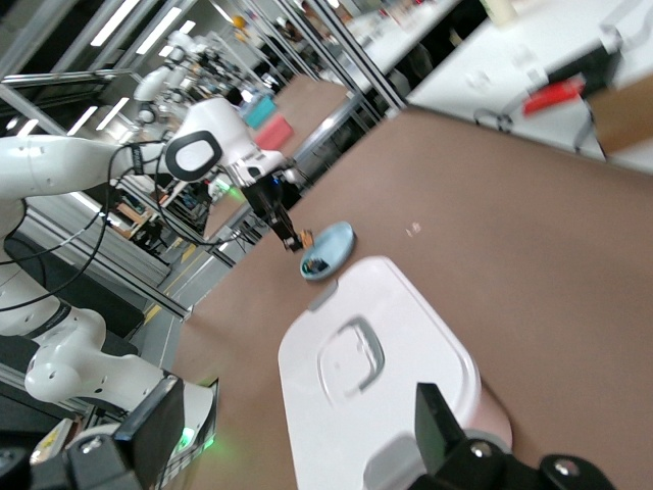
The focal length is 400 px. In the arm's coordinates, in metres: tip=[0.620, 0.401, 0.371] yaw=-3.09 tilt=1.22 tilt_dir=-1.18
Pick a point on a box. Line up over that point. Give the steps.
Box: at (378, 378)
Where the gripper would land: below the image
Error right in the image ~ -0.099 m
Error up in the image ~ 0.174 m
Image right, in the arm's axes = (cos(yaw), sin(yaw)) = (cos(-3.09), sin(-3.09)) = (-0.999, -0.052)
Image up, in the arm's axes = (-sin(yaw), cos(yaw)) = (0.052, -0.999)
Move = error right * image right + error up * image up = -0.099 * (-0.999, -0.052) + 0.174 * (0.052, -0.999) = (0.108, -0.169) m
Target = tip + move = (0.620, 0.401) + (0.108, -0.169) = (0.728, 0.232) m
Distance to move = sqrt(0.108**2 + (-0.169)**2) = 0.201 m
Already lined up (within 0.02 m)? 0.201 >= 0.02, so no
